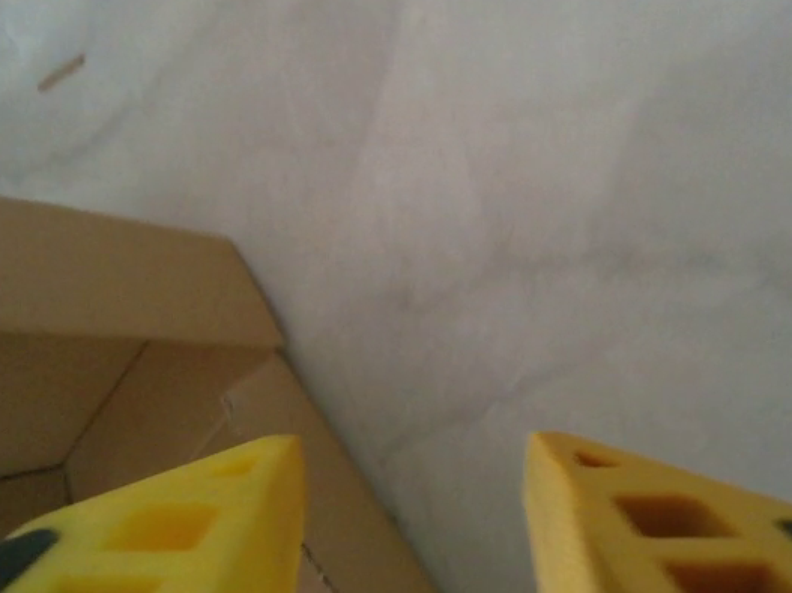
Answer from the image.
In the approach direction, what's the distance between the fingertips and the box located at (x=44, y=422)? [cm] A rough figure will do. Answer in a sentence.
Ignoring sideways offset, the box located at (x=44, y=422) is ahead of the fingertips along the gripper's pointing direction by 10 cm.

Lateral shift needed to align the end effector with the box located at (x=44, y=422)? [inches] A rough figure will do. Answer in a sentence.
The TCP must translate sideways to align with the box located at (x=44, y=422), by 5 in to the left.

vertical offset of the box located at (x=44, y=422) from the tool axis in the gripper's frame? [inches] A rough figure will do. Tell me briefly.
The gripper should go 3 in down.

